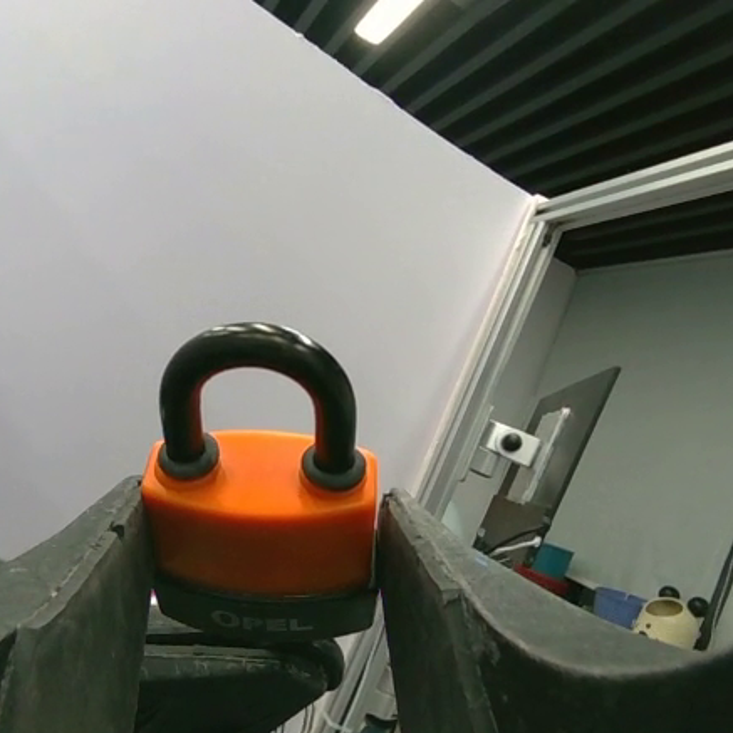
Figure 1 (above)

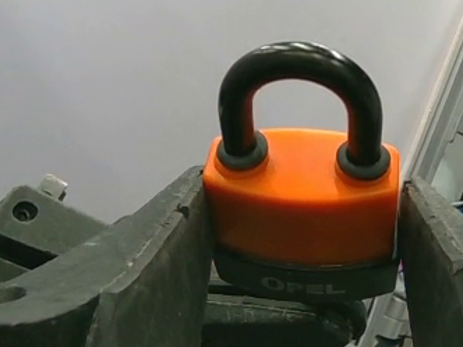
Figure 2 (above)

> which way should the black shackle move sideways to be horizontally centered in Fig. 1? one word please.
right
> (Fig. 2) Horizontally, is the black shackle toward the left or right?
right
